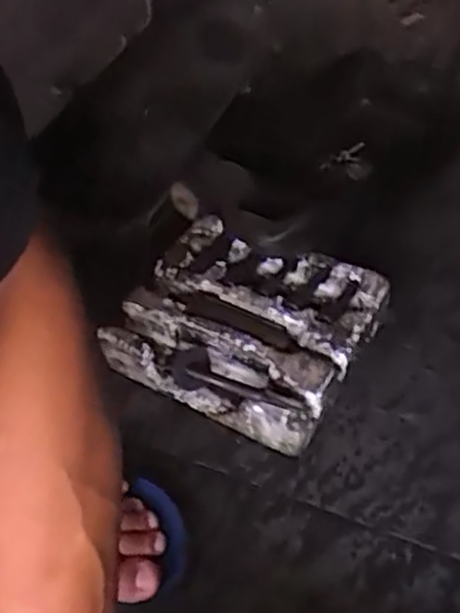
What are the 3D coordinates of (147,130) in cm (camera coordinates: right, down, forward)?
(-9.2, -19.5, 82.6)

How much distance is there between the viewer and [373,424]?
0.65 meters

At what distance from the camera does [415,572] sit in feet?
1.83

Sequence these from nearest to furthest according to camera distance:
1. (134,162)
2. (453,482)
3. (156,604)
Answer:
(156,604)
(453,482)
(134,162)

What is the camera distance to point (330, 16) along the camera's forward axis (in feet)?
4.08

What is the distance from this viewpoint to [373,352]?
2.334 ft

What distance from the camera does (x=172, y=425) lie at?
664 millimetres

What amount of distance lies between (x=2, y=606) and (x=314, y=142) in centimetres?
74.7

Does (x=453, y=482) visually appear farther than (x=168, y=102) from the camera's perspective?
No

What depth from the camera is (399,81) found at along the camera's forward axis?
902mm

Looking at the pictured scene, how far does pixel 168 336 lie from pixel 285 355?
0.398ft

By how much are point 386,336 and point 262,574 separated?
278mm

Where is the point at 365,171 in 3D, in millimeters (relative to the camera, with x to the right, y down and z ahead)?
(158, -157, 865)

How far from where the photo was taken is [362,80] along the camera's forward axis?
3.030ft

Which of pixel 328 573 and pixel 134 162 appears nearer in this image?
pixel 328 573

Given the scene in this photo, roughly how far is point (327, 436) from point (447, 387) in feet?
0.39

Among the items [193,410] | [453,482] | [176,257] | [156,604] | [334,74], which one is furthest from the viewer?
[334,74]

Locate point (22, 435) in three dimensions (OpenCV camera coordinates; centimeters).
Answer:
(-9.8, 6.1, 34.7)

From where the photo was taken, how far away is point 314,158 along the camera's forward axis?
899 millimetres

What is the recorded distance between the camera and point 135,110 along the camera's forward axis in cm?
84.4

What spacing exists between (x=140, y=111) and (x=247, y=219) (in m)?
0.21

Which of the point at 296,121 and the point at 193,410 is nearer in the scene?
the point at 193,410

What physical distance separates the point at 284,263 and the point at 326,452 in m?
0.20
